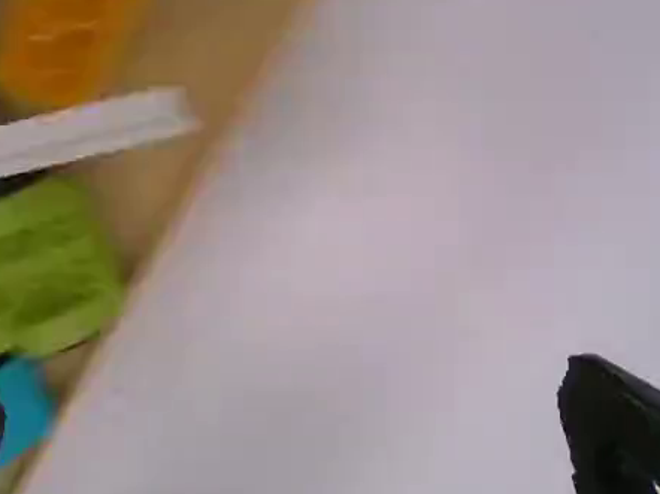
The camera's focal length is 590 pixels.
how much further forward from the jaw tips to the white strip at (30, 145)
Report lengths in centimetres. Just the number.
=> 9
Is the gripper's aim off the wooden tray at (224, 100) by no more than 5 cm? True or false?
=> True
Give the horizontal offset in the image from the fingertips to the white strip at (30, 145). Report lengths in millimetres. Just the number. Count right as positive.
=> -75
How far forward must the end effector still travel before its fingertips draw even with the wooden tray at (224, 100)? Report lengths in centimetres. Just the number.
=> 13
